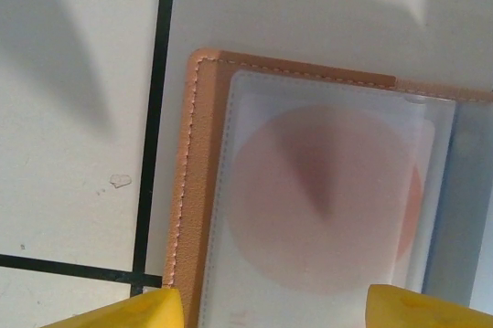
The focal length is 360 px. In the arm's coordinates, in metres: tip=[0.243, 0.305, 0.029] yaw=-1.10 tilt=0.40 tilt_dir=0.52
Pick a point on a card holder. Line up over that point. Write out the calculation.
Card holder: at (181, 207)
Where the gripper would land: (273, 287)
Error right in the picture ≈ -0.027 m
Error up in the picture ≈ 0.024 m
Picture right, in the arm's axes = (cos(yaw), sin(yaw)) = (cos(-1.10), sin(-1.10)) = (0.454, -0.891)
Picture up, in the arm's axes = (-sin(yaw), cos(yaw)) = (0.891, 0.454)
Move = error right × picture right + error up × picture up = -0.027 × (0.454, -0.891) + 0.024 × (0.891, 0.454) = (0.009, 0.035) m
Target = tip + move = (0.243, 0.305) + (0.009, 0.035) = (0.252, 0.340) m
Distance to move = √(0.009² + 0.035²) = 0.036 m
Lined up before the move (within 0.02 m)? 0.036 ≥ 0.02, so no
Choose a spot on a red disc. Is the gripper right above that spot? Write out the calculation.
Red disc: at (319, 216)
Where the gripper would land: (273, 287)
Error right in the picture ≈ 0.013 m
Error up in the picture ≈ 0.021 m
Picture right, in the arm's axes = (cos(yaw), sin(yaw)) = (cos(-1.10), sin(-1.10)) = (0.454, -0.891)
Picture up, in the arm's axes = (-sin(yaw), cos(yaw)) = (0.891, 0.454)
Move = error right × picture right + error up × picture up = 0.013 × (0.454, -0.891) + 0.021 × (0.891, 0.454) = (0.025, -0.002) m
Target = tip + move = (0.243, 0.305) + (0.025, -0.002) = (0.268, 0.303) m
Distance to move = √(0.025² + (-0.002)²) = 0.025 m
Lined up (within 0.02 m)? 0.025 ≥ 0.02, so no
